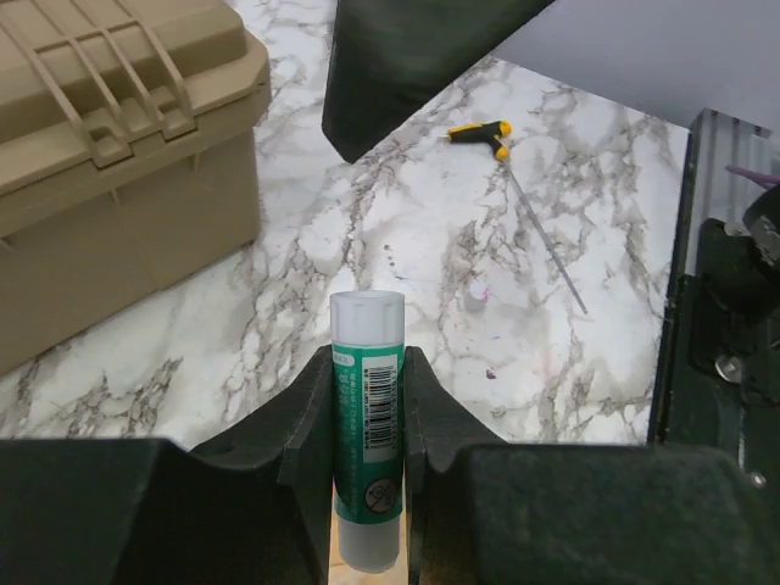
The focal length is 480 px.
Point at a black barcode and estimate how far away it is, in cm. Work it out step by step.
Pixel: (380, 399)
Edge pixels: (380, 366), (380, 450)
Span in pixels = 450 - 366 = 84 px
Actual span ~ 2.2 cm
Depth = focal length * actual span / span in pixels = 480 * 2.2 / 84 = 12.6 cm
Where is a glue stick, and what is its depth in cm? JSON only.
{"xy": [367, 317], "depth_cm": 11.8}
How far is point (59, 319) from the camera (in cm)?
34.7
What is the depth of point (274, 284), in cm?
43.1
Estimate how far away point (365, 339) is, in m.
0.119
